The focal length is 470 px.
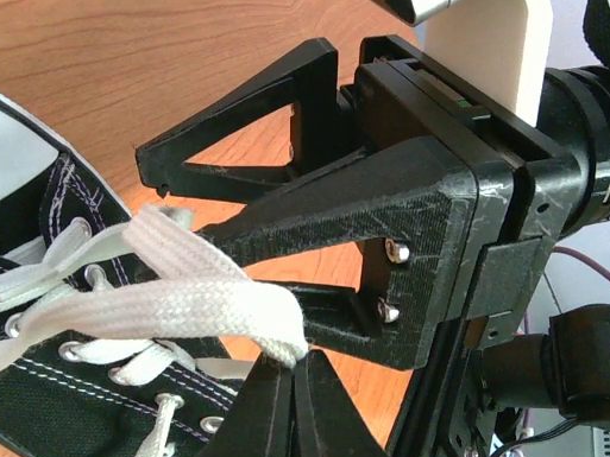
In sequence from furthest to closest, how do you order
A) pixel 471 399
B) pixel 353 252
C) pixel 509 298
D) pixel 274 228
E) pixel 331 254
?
1. pixel 471 399
2. pixel 353 252
3. pixel 331 254
4. pixel 509 298
5. pixel 274 228

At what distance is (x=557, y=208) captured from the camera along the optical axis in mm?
108

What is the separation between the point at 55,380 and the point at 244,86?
0.366 feet

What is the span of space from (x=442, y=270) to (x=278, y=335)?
47mm

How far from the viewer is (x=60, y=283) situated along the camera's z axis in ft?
0.46

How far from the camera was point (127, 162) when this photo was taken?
21.5 centimetres

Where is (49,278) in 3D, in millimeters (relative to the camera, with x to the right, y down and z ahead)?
(-75, 15, 134)

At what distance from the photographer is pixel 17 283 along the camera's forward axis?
128 mm

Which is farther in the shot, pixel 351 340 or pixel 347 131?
pixel 347 131

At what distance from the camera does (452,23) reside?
0.434 ft

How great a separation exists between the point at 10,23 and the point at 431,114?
0.584 feet

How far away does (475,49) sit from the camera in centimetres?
12.8

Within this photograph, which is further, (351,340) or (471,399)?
(471,399)

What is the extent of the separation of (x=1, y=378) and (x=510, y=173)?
14.6 cm

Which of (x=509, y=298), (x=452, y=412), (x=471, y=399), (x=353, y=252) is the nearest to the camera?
(x=509, y=298)

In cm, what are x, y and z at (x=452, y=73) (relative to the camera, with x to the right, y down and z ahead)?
(4.5, -4.7, 14.0)

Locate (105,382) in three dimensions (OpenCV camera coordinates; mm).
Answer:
(-66, 51, 152)

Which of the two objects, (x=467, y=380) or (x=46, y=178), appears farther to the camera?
(x=467, y=380)

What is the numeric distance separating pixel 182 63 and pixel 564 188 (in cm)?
21.3

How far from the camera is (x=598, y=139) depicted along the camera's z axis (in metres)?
0.14

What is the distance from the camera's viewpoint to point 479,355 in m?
0.42

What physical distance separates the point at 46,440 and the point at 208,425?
53 mm

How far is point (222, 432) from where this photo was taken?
0.206 ft
